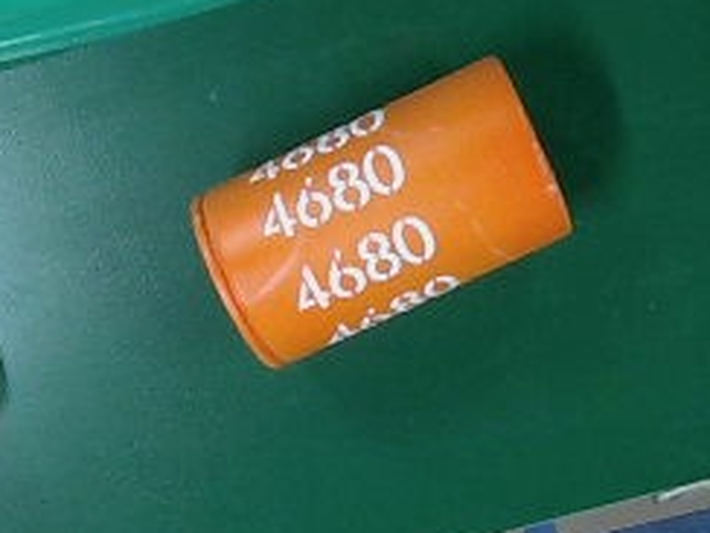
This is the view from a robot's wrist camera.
(1) Wider than 2 cm? I mean the orange cylinder near x=423, y=193. Yes or no?
Solution: Yes
(2) Need depth of the orange cylinder near x=423, y=193 from the camera.
Solution: 30.4 cm or so.
(3) Could you tell me how long the orange cylinder near x=423, y=193 is in the real world?
Solution: Roughly 8.0 cm at its longest.
